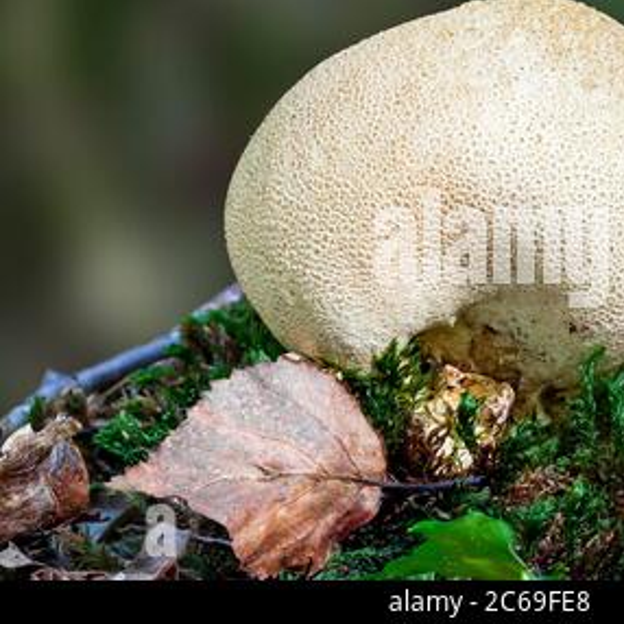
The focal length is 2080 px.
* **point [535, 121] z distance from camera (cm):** 30.1
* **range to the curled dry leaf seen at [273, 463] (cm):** 29.3
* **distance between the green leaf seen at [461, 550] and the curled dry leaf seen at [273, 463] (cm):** 3.5
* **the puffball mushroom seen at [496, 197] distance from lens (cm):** 29.9
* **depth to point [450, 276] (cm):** 30.4
